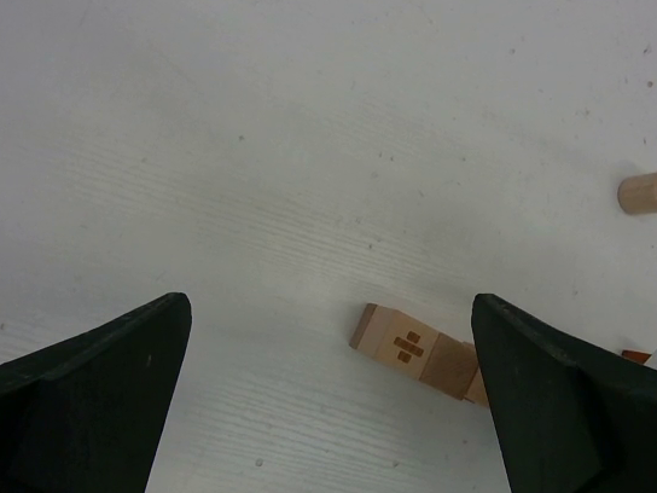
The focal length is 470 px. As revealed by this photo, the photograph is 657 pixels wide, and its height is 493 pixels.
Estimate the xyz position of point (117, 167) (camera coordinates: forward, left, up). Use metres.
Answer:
(0.262, 0.115, 0.043)

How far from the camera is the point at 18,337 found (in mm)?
247

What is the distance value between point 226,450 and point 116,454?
179mm

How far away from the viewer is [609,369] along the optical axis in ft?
0.269

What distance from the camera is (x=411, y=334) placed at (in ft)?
0.839

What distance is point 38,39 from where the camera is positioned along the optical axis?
0.255m

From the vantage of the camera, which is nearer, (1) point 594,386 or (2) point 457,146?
(1) point 594,386

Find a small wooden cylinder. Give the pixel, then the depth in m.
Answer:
(649, 192), 0.328 m

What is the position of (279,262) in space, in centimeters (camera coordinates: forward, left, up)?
(28.2, 2.9, -1.0)

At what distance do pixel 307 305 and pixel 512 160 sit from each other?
17.8cm

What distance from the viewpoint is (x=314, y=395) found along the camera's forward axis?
284mm

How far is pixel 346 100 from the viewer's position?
29.7cm

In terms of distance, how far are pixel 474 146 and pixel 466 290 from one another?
0.099 meters

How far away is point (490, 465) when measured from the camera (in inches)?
12.34

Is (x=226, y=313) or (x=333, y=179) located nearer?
(x=226, y=313)

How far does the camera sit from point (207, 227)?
272 mm

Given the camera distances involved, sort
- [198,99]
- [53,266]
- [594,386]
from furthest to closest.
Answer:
1. [198,99]
2. [53,266]
3. [594,386]

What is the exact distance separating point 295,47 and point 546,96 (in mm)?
187
